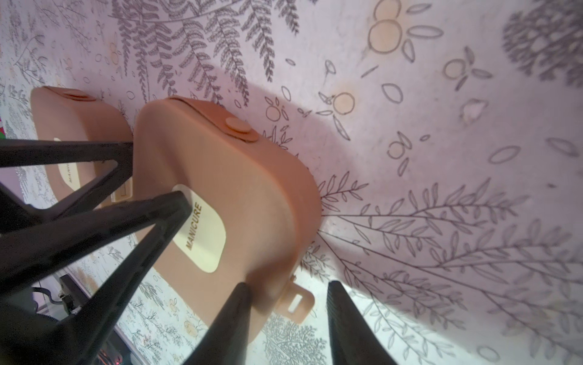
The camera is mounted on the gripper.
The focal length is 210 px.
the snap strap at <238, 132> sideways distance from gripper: 23 mm left
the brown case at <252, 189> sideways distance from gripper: 15 mm left
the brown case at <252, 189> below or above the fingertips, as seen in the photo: above
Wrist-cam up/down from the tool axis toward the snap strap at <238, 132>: up
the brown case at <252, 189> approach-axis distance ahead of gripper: 9 mm
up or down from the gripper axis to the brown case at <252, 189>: up
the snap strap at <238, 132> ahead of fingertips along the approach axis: 29 mm
